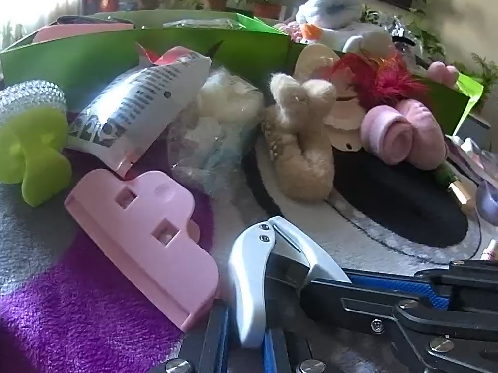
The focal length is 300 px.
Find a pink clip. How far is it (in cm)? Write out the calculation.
Location: (138, 221)
Edges: (119, 269), (193, 197)
Size in pixels = √((193 − 119)² + (269 − 197)²) = 103 px
True size ≈ 4.6 cm
Depth = focal length × true size ÷ size in pixels = 300 × 4.6 ÷ 103 = 13.4 cm
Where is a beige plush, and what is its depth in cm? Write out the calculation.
Location: (294, 130)
Edges: (265, 136), (328, 138)
Size in pixels = √((328 − 265)² + (138 − 136)²) = 63 px
True size ≈ 4.4 cm
Depth = focal length × true size ÷ size in pixels = 300 × 4.4 ÷ 63 = 21.0 cm
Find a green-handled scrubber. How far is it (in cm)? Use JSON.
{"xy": [15, 139], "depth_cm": 12.3}
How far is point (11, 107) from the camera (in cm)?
11.8
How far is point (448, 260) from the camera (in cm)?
17.0
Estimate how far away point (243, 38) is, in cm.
23.1
